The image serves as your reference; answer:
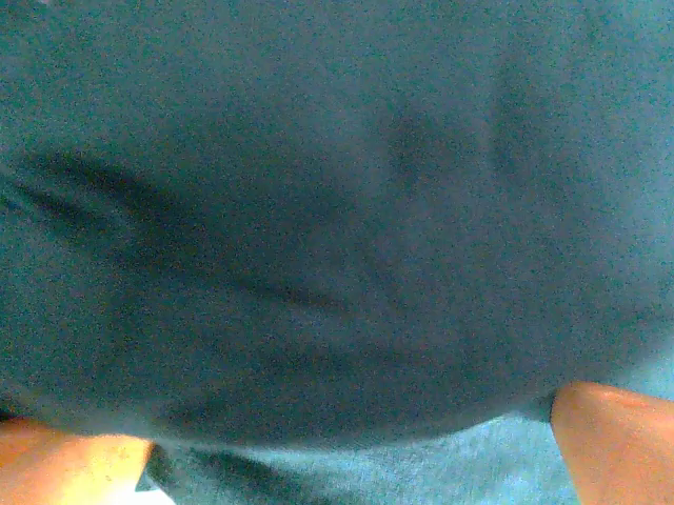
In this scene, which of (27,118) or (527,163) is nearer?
(27,118)

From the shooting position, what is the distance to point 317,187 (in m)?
0.082

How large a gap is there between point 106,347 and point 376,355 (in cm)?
5.3

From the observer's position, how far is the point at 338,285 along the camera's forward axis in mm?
85

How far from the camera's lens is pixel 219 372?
81 mm

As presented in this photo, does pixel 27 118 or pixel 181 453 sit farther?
pixel 181 453

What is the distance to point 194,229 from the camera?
8.0cm

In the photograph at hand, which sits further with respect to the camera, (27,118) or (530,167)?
(530,167)

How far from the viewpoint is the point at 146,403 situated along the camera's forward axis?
0.259ft

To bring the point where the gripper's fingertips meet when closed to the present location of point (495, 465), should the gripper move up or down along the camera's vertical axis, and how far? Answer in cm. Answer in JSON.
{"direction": "down", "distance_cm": 2.0}

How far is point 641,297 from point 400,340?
60 mm

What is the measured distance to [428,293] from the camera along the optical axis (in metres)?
0.089

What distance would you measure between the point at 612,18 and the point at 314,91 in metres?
0.067

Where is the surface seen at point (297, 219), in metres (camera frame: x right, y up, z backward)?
(-0.009, 0.007, -0.082)

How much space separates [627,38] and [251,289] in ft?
0.320

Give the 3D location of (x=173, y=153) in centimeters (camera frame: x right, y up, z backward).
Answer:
(-3.1, 1.9, -7.6)

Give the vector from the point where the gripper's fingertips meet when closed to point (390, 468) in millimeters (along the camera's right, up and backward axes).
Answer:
(11, -19, -8)

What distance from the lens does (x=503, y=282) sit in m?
0.092

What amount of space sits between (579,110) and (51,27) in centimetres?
10.6

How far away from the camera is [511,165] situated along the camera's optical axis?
0.297 feet

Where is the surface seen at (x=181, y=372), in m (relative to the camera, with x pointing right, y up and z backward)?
(-0.031, -0.024, -0.080)

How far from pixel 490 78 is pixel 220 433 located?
9.3cm

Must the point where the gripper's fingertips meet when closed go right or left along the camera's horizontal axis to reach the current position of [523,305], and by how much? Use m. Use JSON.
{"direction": "right", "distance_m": 0.040}

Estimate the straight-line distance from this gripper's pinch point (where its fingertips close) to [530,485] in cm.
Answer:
5.7

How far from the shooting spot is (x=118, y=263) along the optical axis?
79mm
